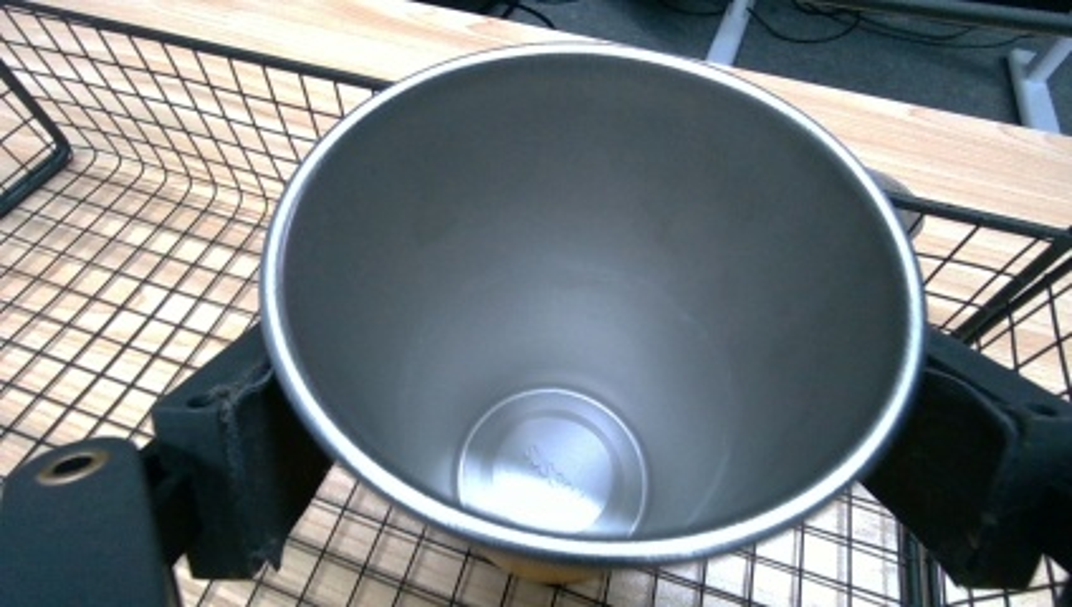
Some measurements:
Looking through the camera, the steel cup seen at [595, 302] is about 5.3 inches away.
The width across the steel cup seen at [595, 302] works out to 2.9 inches.
